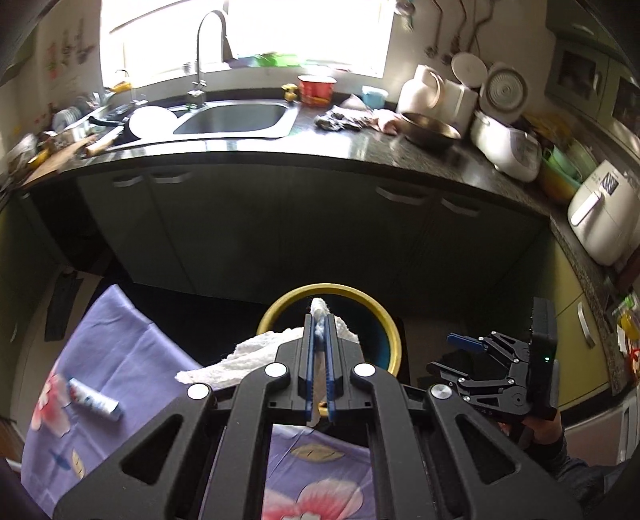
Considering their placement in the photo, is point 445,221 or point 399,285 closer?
point 445,221

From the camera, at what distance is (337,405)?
0.06 meters

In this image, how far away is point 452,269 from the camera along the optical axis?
79.0cm

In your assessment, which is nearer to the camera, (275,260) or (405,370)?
(275,260)

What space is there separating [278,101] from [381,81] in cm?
42.3

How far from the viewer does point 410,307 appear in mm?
1014

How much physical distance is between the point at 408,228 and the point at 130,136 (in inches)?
37.94

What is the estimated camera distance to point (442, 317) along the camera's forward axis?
1084 millimetres

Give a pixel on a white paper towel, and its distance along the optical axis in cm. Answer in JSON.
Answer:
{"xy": [248, 354], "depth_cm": 13.0}

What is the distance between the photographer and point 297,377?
7.6cm

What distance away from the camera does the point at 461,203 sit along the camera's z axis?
0.57 meters

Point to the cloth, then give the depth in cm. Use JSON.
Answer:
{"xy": [120, 340], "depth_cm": 26.8}

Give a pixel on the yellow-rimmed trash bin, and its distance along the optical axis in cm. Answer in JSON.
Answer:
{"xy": [384, 324], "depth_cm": 40.9}

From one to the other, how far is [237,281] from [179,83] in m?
0.96

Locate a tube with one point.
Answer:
(94, 400)

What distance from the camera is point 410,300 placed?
0.97m

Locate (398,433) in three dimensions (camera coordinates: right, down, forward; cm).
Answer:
(1.9, 4.0, 4.5)

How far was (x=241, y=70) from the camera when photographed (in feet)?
2.53

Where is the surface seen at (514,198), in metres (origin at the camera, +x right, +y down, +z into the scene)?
(0.577, -0.188, 0.536)

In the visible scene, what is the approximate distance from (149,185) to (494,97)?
124.8 cm

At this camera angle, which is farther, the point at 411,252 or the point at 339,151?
the point at 411,252
